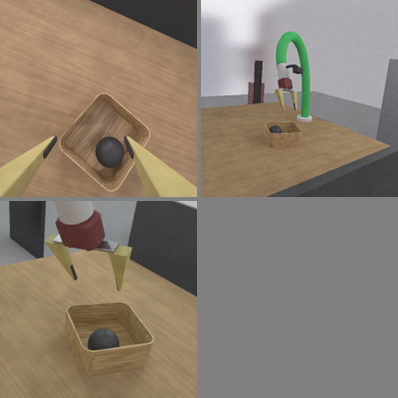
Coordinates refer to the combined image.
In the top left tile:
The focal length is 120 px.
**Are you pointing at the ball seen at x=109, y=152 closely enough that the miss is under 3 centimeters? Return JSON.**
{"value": false}

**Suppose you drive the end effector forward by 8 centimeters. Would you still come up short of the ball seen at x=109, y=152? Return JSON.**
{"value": false}

